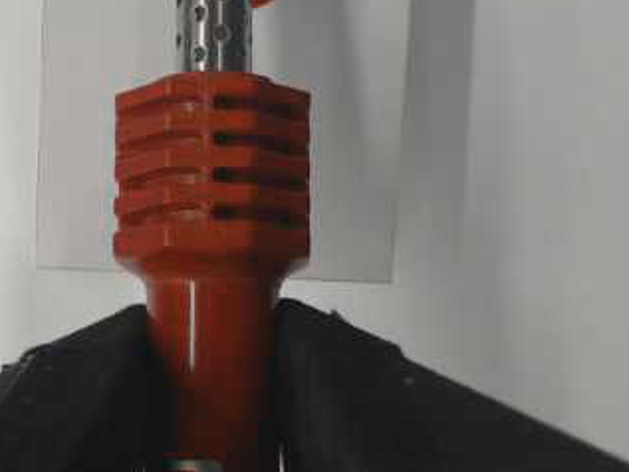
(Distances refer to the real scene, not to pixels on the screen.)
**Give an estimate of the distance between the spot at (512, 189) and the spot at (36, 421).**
140 millimeters

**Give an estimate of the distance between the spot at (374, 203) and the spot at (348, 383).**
90 millimeters

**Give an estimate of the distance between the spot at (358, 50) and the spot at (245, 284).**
60 millimeters

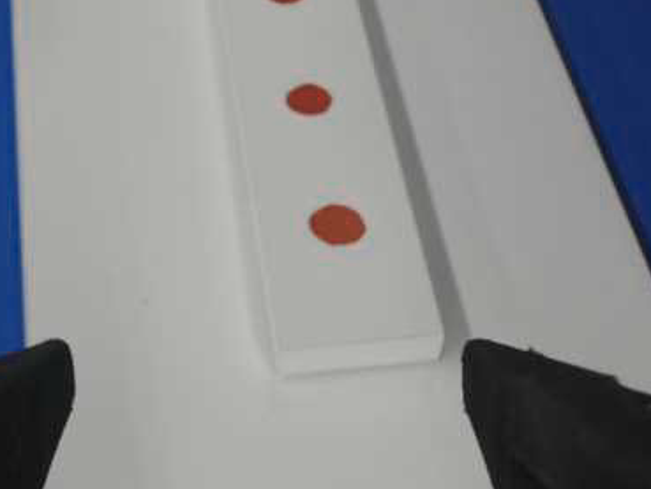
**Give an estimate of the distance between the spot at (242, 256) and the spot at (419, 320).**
77 millimeters

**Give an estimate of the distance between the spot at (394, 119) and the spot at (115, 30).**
128 millimeters

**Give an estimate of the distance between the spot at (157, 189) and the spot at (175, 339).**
69 millimeters

